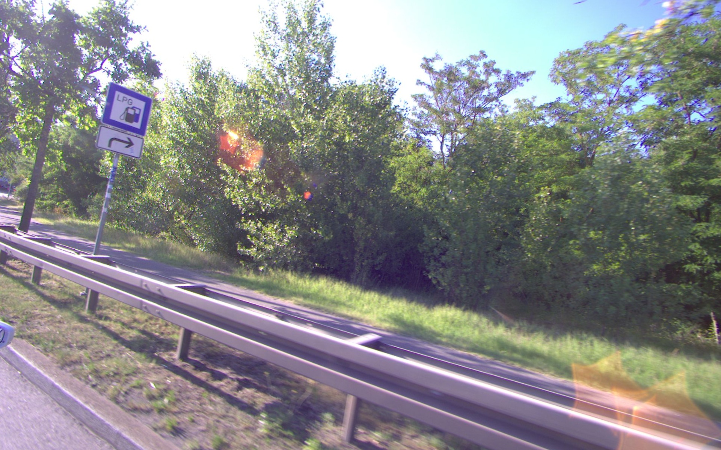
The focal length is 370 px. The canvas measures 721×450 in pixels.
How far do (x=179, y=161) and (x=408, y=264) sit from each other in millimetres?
9291

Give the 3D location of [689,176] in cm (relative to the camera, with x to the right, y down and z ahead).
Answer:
(1058, -182, 1198)

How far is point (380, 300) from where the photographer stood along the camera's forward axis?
8206 millimetres

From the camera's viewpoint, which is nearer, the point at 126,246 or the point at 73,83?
the point at 73,83

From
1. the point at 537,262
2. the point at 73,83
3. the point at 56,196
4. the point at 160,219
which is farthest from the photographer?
the point at 56,196

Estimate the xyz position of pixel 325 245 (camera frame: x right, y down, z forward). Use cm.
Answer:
(-110, 30, 1090)

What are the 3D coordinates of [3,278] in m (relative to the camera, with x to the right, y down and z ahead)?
(-5.80, 0.67, 5.99)

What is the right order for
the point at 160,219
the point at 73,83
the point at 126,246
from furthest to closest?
the point at 160,219
the point at 126,246
the point at 73,83

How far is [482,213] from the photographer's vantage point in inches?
336

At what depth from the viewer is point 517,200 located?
889 centimetres

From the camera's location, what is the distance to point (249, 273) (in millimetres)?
10341

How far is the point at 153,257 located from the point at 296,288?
5743 millimetres

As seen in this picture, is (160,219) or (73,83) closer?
(73,83)

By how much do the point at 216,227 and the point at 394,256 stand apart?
20.3 ft

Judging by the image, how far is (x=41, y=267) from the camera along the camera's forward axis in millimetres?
4721

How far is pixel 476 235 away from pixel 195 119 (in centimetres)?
1005

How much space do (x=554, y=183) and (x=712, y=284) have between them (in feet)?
23.6

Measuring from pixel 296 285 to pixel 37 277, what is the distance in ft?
15.4

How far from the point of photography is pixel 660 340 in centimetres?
870

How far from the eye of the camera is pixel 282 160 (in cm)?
1036

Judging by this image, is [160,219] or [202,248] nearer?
[202,248]

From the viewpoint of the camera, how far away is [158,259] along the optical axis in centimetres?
1091

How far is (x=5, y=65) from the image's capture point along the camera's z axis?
7.01 m
